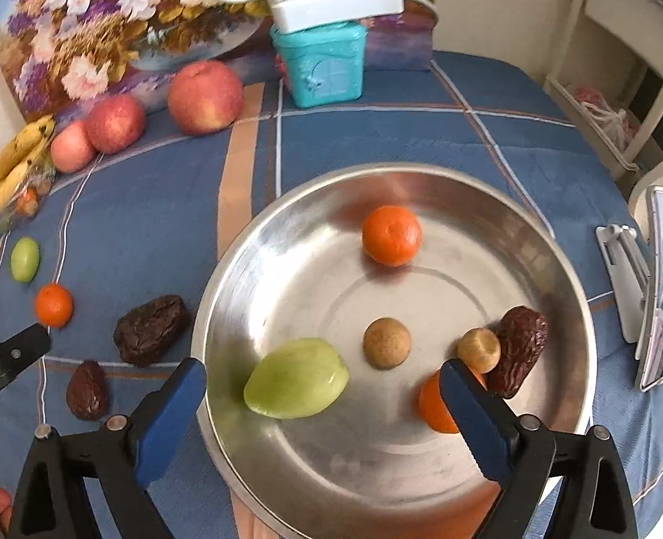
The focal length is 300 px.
Point (x=460, y=341): more than 21 centimetres from the lens or not? Answer: No
Depth check: is point (x=534, y=430) in front of point (x=119, y=271) from the camera's point of view? Answer: Yes
Report the depth value at point (x=347, y=192). Answer: The depth of point (x=347, y=192) is 17.9 centimetres.
